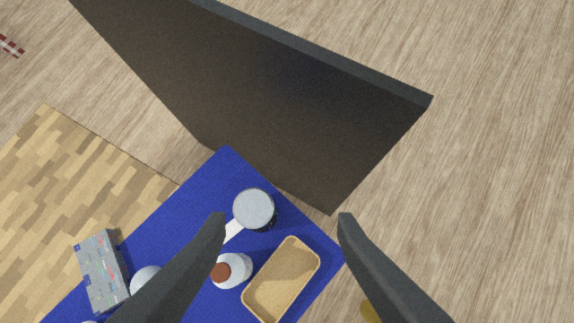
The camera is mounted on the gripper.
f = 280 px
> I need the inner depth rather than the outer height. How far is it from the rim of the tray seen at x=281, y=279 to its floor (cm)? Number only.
2.1
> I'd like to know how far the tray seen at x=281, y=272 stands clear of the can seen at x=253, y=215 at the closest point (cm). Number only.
3.5
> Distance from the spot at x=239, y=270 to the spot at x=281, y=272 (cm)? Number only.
12.5
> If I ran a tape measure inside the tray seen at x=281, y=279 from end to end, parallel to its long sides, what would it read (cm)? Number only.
15.1
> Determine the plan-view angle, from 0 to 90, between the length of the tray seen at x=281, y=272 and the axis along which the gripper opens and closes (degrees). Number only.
50
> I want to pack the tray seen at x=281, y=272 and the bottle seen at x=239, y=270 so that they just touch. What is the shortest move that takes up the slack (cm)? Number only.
0.9
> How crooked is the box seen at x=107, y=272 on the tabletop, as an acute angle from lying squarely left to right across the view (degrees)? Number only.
60
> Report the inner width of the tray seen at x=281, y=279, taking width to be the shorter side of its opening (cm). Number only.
7.7
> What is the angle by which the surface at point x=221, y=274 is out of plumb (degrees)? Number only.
89
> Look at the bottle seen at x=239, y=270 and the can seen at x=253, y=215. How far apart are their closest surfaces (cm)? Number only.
4.7
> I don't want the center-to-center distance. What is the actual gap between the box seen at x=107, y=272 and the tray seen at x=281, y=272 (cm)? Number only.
21.4
